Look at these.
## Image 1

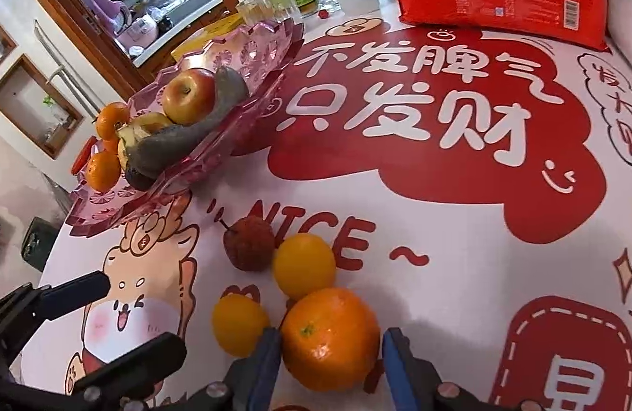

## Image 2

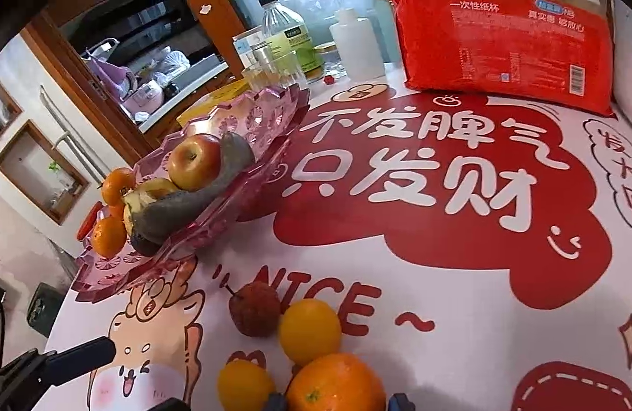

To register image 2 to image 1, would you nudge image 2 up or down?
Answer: Up
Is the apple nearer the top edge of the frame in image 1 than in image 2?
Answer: Yes
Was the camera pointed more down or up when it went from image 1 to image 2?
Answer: Up
